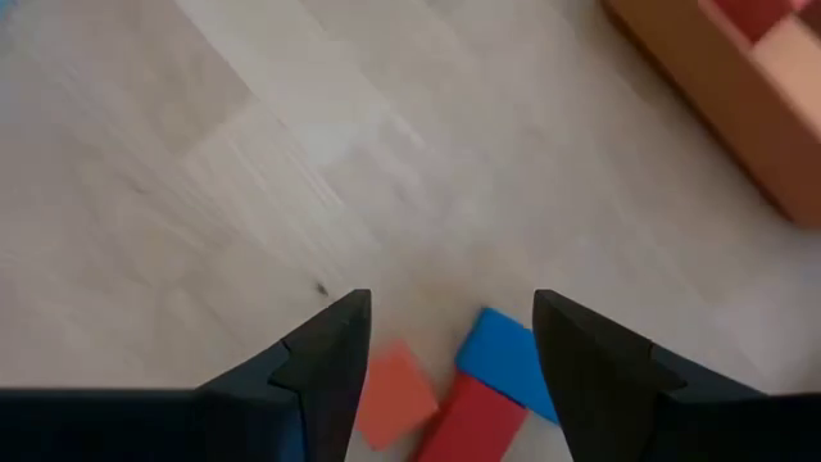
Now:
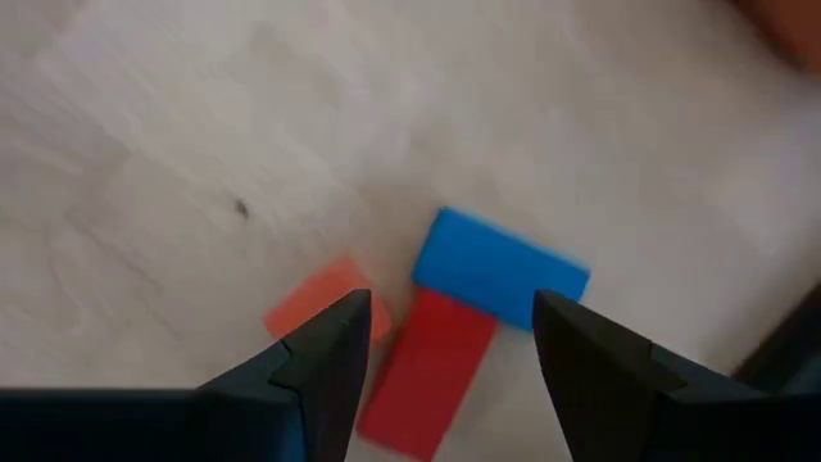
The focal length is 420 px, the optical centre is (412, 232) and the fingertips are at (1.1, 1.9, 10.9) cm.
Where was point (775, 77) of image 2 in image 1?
[773, 228]
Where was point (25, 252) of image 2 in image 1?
[145, 308]
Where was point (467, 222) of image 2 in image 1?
[505, 320]
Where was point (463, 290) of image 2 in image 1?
[499, 381]
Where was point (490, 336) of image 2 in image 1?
[519, 426]
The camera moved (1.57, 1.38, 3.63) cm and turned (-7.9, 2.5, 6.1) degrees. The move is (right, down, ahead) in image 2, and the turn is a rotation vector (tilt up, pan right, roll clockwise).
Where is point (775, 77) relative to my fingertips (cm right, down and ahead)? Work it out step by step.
Match in image 1: (773, 228)
Lens distortion: small
With the camera's turn undone = (773, 228) rotated by (7.9, -2.5, -6.1) degrees = (743, 134)
Disparity in y = 134 - 77 = 57 px
Pixels from centre = 134 - 232 = -98 px
Depth = (focal length × move down - pixels from centre × move ahead) / disparity = (420 × 1.38 - (-98) × 3.63) / 57 = (579.6 - (-355.74)) / 57 = 935.34 / 57 = 16.4 cm
Right of the camera ≈ 14.4 cm
Down from the camera ≈ -6.1 cm
From the fingertips = (right, down, depth) - fingertips = (14.4, -6.1, 16.4) - (1.1, 1.9, 10.9) = (13.3, -8.0, 5.5) cm
Between the fingers? no
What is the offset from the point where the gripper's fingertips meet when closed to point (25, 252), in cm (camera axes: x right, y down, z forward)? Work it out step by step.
Match in image 1: (145, 308)
Lens distortion: small
With the camera's turn undone = (145, 308) rotated by (7.9, -2.5, -6.1) degrees = (131, 280)
Disparity in x = 131 - 25 = 106 px
Pixels from centre = 131 - 412 = -281 px
Depth = (focal length × move right - pixels from centre × move ahead) / disparity = (420 × 1.57 - (-281) × 3.63) / 106 = (659.4 - (-1020.03)) / 106 = 1679.43 / 106 = 15.8 cm
Right of the camera ≈ -14.8 cm
Down from the camera ≈ 0.7 cm
From the fingertips = (right, down, depth) - fingertips = (-14.8, 0.7, 15.8) - (1.1, 1.9, 10.9) = (-15.9, -1.2, 4.9) cm
Between the fingers? no
